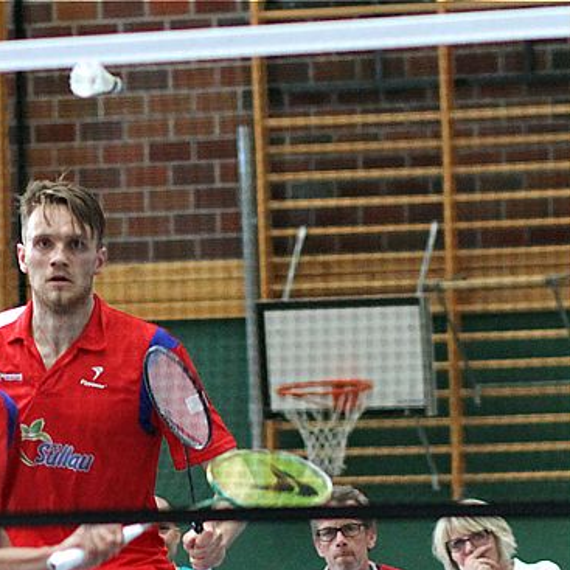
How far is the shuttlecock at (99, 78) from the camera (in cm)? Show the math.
Opposite edges: (68, 80), (122, 80)
Real size ≈ 13.8 cm
Apparent size = 122 - 68 = 54 px
Focal length ≈ 3750 px
Distance from the camera = focal length · real size / apparent size = 3750 · 13.8 / 54 = 958.3 cm
